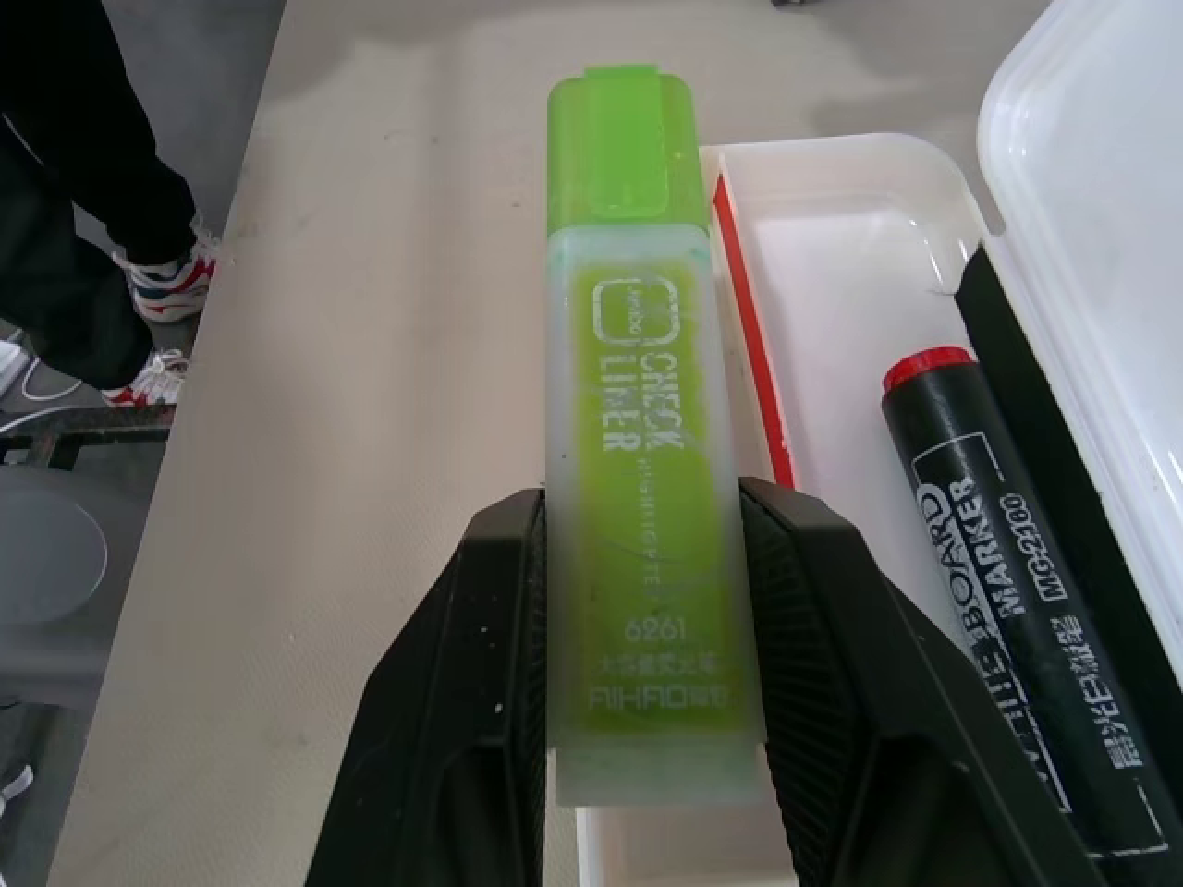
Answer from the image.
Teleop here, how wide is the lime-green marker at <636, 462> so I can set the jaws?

0.023 m

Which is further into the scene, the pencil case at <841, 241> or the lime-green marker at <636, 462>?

The pencil case is further away.

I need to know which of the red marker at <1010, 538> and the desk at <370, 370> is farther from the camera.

the desk

